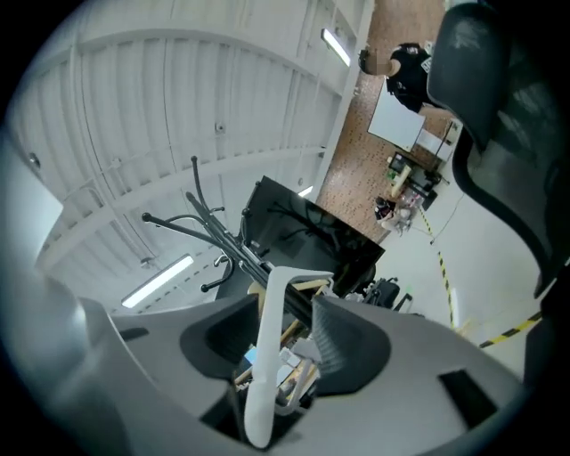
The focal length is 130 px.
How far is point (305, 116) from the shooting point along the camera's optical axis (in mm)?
2232

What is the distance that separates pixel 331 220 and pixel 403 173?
8.005ft

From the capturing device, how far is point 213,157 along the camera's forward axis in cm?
152.5

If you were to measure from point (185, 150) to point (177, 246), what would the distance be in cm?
144.7

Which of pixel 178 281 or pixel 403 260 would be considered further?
pixel 178 281

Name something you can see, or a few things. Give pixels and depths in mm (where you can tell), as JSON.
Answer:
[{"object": "coat rack", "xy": [241, 255], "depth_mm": 319}, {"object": "white hanger", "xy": [269, 329]}]

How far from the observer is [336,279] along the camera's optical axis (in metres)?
0.572

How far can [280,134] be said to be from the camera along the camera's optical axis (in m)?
2.122

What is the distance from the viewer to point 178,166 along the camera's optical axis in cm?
124.3

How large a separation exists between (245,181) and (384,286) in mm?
2445

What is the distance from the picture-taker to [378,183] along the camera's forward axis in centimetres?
284.6

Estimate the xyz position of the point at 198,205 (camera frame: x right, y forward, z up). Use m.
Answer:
(-0.303, 0.428, 0.073)

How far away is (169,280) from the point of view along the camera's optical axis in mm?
1961

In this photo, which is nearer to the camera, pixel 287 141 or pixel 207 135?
pixel 207 135

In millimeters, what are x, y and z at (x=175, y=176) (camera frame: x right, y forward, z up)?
(-1231, 1231, 556)

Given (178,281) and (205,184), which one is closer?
(205,184)

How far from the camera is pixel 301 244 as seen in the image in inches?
25.12

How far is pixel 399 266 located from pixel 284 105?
3290 mm
